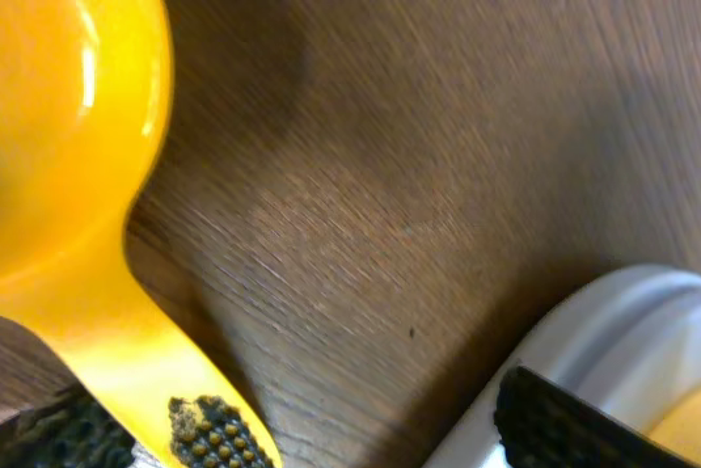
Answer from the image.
**Is the yellow scoop to the gripper's left or to its right?
(a) right
(b) left**
(b)

**Gripper-frame vertical error to the yellow scoop?
(a) 2.5 inches down
(b) 2.5 inches up**
(b)

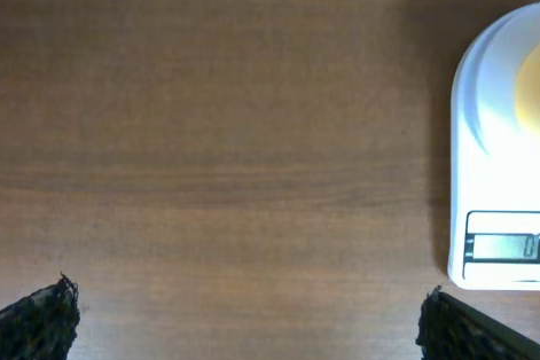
**Is the white scale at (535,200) to the gripper's left or to its right?
(a) right
(b) left**
(a)

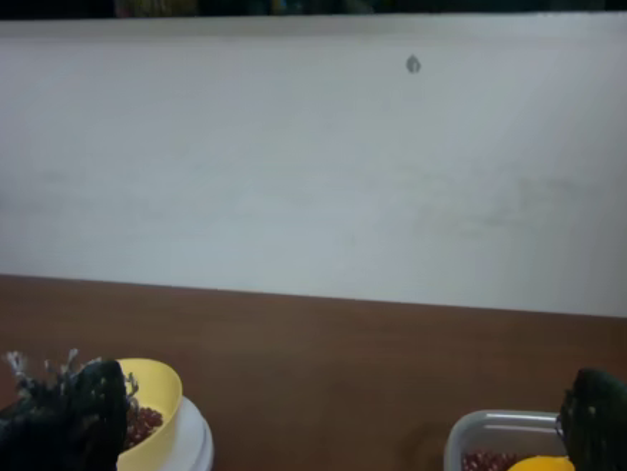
**Is the pale-yellow bowl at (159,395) to the gripper's left or to its right?
(a) right
(b) left**
(b)

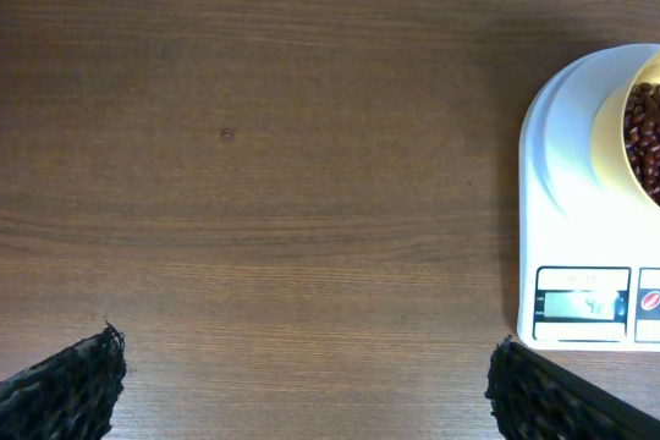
**Is the white scale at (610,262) to the gripper's left or to its right?
(a) right
(b) left**
(a)

